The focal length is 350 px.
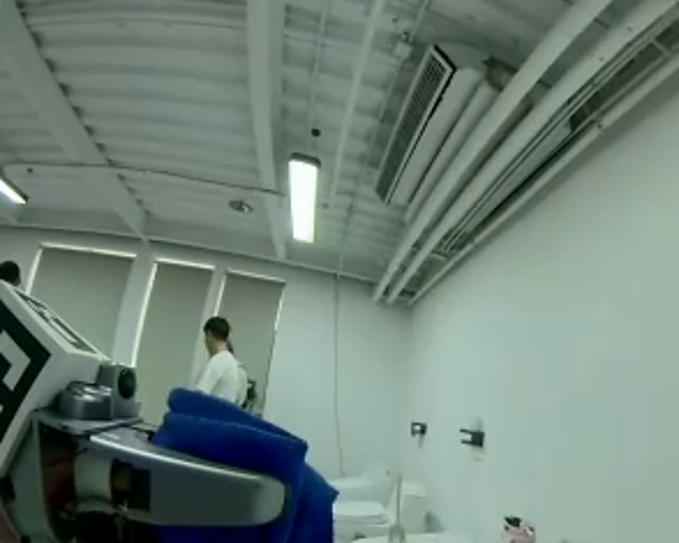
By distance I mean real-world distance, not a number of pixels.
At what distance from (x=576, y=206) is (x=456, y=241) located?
1467 mm

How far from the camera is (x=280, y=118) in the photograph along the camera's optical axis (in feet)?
8.42

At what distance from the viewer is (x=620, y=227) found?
114.1 centimetres

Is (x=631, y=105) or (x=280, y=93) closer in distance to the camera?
(x=631, y=105)

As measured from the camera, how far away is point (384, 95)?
7.121 ft

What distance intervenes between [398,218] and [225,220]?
206.0 centimetres

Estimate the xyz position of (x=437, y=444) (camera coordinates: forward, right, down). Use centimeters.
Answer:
(251.5, 74.5, 139.3)

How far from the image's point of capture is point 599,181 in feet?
4.46

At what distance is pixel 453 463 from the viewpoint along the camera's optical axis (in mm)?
2117

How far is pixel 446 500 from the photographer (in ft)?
6.76

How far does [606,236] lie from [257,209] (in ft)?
11.15

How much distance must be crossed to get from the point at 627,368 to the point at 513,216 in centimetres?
148.1

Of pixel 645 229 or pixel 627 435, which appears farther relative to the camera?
pixel 645 229

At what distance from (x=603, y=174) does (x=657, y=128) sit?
0.33 m

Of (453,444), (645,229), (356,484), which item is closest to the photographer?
(645,229)

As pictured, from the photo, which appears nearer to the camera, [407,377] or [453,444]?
[453,444]

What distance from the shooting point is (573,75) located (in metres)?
1.19

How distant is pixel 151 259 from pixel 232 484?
5.29 meters

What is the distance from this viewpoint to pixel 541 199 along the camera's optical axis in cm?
187.3

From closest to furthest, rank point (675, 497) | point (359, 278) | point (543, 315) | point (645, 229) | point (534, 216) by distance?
point (675, 497)
point (645, 229)
point (543, 315)
point (534, 216)
point (359, 278)

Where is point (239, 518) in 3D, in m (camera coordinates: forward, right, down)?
(0.145, -0.056, 0.111)

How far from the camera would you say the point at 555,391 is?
1.26m

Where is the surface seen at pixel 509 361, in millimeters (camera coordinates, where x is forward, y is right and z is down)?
(1746, 936, 477)
